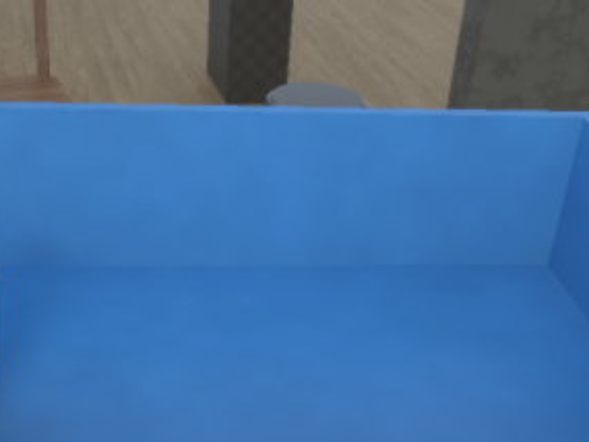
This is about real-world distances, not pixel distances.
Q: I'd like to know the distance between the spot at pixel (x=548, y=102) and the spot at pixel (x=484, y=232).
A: 178.8cm.
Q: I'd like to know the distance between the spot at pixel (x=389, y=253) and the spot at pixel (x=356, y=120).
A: 10.8cm.
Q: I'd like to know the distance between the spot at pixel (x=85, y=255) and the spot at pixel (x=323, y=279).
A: 17.0cm.
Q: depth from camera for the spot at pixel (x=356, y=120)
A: 66.1cm.
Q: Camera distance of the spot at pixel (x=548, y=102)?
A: 241.3cm.
